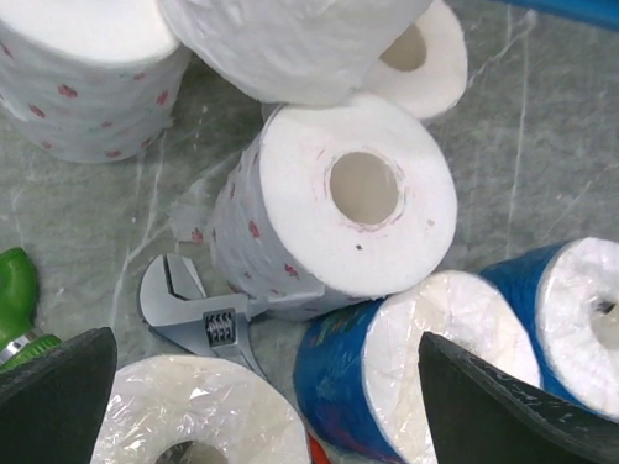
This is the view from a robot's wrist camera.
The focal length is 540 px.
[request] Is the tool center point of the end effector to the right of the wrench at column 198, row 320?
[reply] Yes.
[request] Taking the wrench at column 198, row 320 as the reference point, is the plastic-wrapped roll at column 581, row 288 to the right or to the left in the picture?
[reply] right
